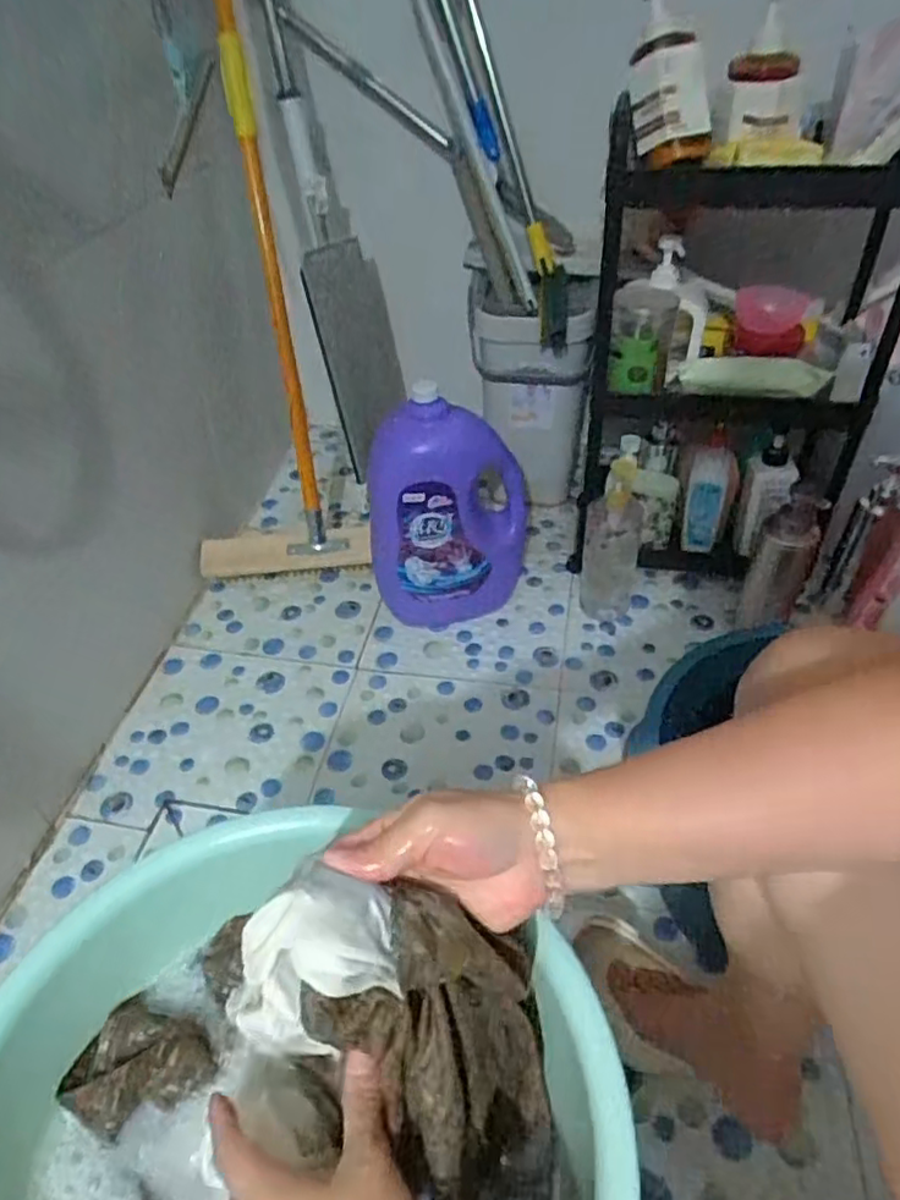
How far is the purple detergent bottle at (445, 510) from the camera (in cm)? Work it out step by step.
Edges: (427, 384), (437, 630)
Physical span ~ 35.0 cm
Span in the image = sqrt((437 - 427)**2 + (630 - 384)**2) = 246 px
Focal length ~ 740 px
Distance = focal length * physical span / span in the image = 740 * 35.0 / 246 = 105.3 cm
